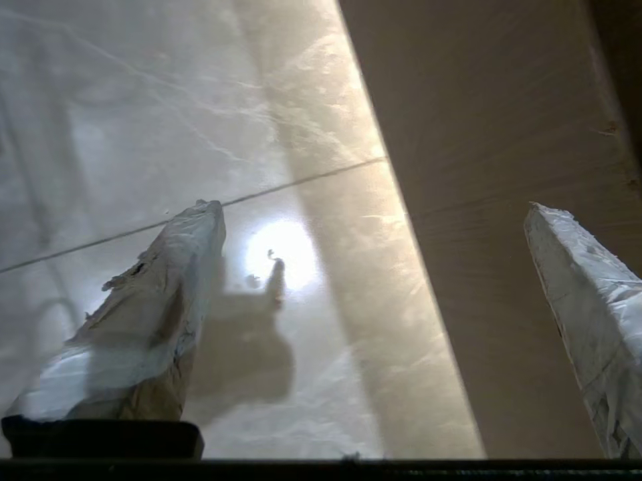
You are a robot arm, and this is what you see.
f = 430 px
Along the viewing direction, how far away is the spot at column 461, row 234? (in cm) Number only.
33
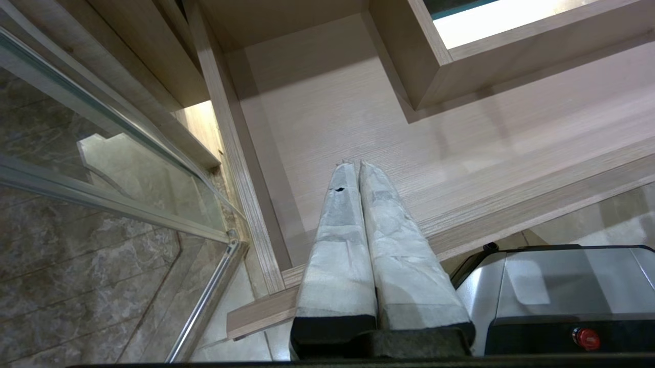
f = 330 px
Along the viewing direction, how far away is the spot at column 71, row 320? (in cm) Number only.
65
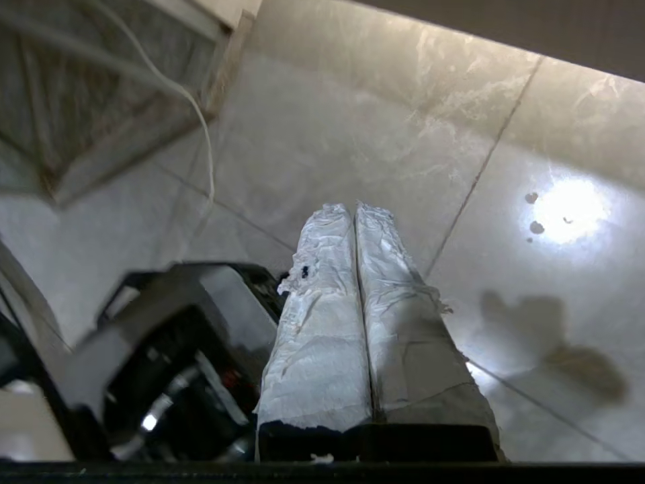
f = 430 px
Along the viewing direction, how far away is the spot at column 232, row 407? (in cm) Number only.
62
